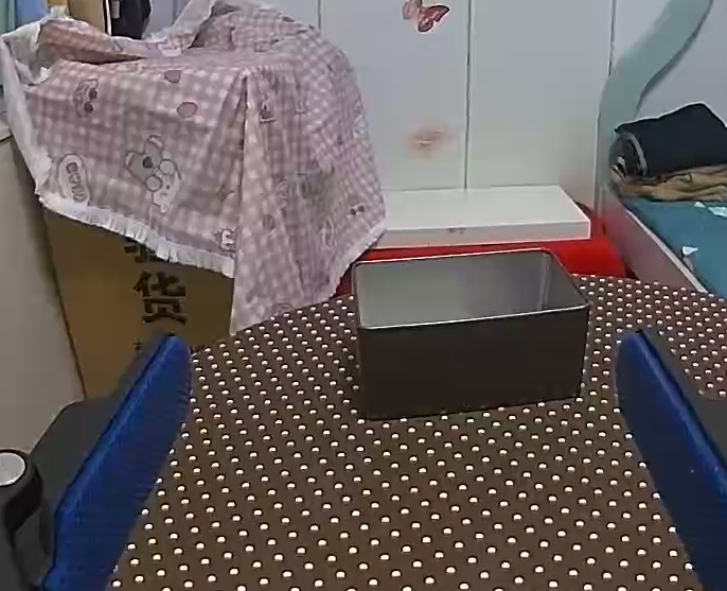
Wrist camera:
Q: Give me the depth of the spot at [169, 40]. Use m. Just the number.
A: 1.47
Q: Give me the depth of the spot at [167, 74]. Use m. Just the number.
A: 0.99
Q: Give me the depth of the spot at [524, 83]. Use m. Just the number.
A: 1.69
Q: Give me the depth of the spot at [399, 132]. Use m. Just the number.
A: 1.77
